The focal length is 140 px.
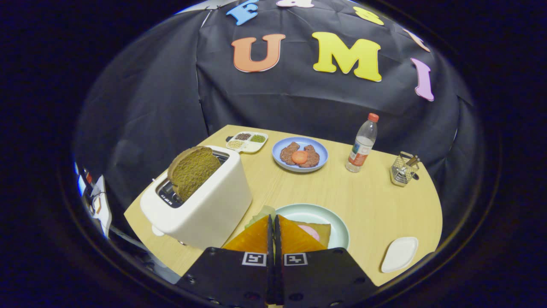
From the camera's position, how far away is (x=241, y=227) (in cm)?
26.7

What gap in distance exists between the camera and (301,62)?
0.524 meters

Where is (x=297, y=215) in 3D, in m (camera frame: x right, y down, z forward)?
(0.047, 0.157, 0.294)

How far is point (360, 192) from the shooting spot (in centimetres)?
35.7

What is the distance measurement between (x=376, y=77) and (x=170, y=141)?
1.222 meters

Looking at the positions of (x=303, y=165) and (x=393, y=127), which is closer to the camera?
(x=303, y=165)

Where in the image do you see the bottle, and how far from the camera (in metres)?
(362, 149), 0.375 metres

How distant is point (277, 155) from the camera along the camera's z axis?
49.8 cm

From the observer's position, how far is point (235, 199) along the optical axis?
24.0cm

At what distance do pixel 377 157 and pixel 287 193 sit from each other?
0.462 m

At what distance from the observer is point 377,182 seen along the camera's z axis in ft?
1.264

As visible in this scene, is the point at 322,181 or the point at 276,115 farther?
the point at 276,115

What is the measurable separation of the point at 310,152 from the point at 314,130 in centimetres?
28.2

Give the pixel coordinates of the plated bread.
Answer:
[321, 231]

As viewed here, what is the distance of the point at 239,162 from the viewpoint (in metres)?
0.235

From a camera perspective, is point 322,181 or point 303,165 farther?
point 303,165

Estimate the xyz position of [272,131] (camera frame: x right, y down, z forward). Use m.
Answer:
(-0.029, -0.149, 0.699)

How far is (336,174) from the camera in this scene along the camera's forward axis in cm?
43.3

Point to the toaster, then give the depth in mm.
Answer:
(201, 201), 154 mm

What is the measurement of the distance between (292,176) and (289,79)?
0.550 metres
